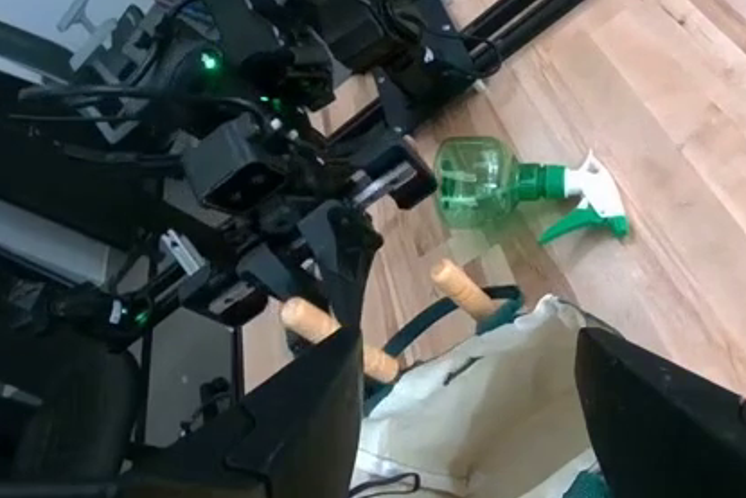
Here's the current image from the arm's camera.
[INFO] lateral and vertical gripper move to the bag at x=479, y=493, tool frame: right: 0.03 m, down: 0.29 m
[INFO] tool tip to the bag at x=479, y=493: 0.39 m
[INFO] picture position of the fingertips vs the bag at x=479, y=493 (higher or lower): higher
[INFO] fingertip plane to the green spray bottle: 0.42 m
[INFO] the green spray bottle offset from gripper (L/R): right: 0.05 m
